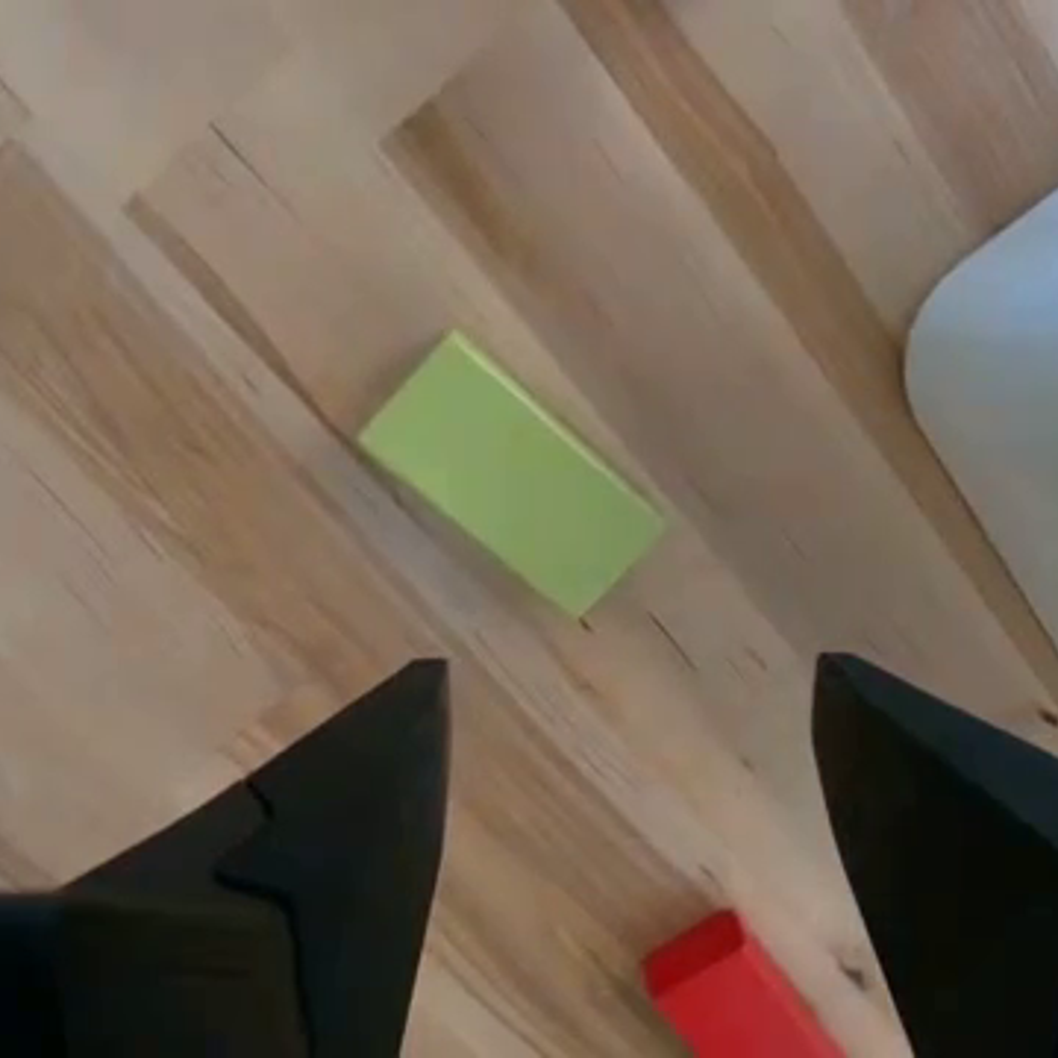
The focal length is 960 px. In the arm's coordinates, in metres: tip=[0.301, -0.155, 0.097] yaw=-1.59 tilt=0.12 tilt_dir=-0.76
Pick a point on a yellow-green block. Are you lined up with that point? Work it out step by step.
Yellow-green block: pixel (512, 474)
Where the gripper would land: (568, 498)
Gap right in the picture ~ -0.012 m
Gap up in the picture ~ 0.005 m
Picture right, in the arm's axes = (cos(yaw), sin(yaw)) = (cos(-1.59), sin(-1.59)) = (-0.019, -1.000)
Picture up, in the arm's axes = (-sin(yaw), cos(yaw)) = (1.000, -0.019)
Move = gap right * picture right + gap up * picture up = -0.012 * (-0.019, -1.000) + 0.005 * (1.000, -0.019) = (0.005, 0.012) m
Goal = tip + move = (0.301, -0.155) + (0.005, 0.012) = (0.306, -0.143) m
Distance to move = sqrt(0.005**2 + 0.012**2) = 0.013 m
Lined up (within 0.02 m)? 0.013 < 0.02, so yes
